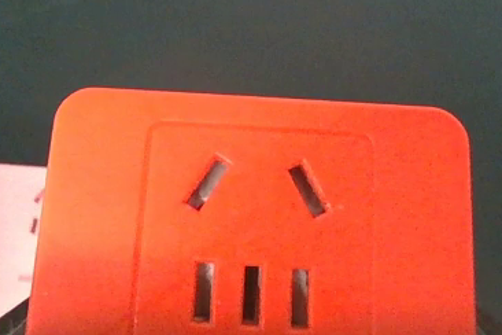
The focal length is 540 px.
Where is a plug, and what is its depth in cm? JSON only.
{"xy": [253, 250], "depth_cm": 7.0}
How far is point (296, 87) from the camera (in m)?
0.33
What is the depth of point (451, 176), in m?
0.07
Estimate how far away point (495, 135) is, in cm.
31.1
